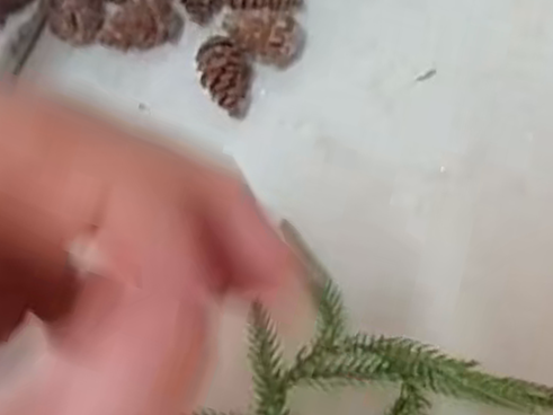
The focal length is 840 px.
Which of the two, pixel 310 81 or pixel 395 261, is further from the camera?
pixel 310 81

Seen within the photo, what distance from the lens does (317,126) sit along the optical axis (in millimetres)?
372

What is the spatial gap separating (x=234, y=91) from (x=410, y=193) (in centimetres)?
8.9

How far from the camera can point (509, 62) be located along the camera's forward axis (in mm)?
376

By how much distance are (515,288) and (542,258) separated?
0.017 m

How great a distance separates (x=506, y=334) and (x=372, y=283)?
0.057 meters

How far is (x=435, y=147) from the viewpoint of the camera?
0.365 metres

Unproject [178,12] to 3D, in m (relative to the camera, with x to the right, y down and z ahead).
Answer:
(-0.044, -0.090, 0.396)

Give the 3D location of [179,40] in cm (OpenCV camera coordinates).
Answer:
(-4.4, -7.8, 40.1)

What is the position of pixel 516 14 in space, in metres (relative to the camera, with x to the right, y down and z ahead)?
(0.113, -0.091, 0.385)

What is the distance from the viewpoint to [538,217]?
0.344 metres

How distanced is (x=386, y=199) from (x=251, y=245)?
226 mm

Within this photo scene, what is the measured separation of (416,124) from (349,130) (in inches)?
1.17

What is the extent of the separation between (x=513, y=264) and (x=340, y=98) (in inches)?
4.22

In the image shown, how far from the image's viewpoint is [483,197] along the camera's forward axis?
0.352 meters

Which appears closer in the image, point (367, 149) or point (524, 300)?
point (524, 300)

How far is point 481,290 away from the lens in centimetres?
33.5

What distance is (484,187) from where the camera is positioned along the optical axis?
1.161 feet

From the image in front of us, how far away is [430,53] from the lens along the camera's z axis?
0.383 metres

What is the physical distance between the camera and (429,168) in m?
0.361
